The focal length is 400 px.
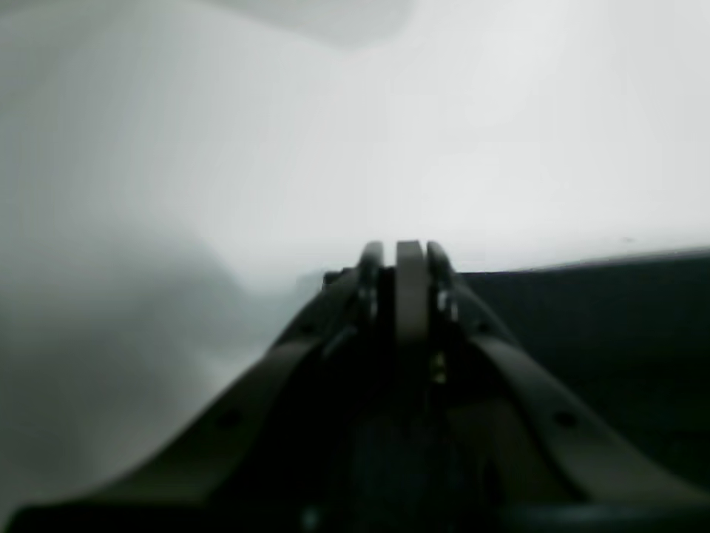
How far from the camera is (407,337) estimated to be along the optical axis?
101mm

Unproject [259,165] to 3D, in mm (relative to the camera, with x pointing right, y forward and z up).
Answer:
(-58, 256, 62)

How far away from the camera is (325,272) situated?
23.3 centimetres

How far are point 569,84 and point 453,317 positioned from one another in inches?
9.57

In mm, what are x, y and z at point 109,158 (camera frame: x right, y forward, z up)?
(-149, 263, 66)

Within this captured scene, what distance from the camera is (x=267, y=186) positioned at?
9.91 inches

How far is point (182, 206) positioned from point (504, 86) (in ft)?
0.712

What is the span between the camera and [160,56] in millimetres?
284

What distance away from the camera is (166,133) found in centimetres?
26.6

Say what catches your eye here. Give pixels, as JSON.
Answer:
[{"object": "T-shirt", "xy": [658, 341]}]

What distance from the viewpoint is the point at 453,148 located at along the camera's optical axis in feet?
0.812

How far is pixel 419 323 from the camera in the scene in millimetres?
101

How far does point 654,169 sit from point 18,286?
380 millimetres

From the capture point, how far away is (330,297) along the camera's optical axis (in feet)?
0.327

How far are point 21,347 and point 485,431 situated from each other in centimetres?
26.3
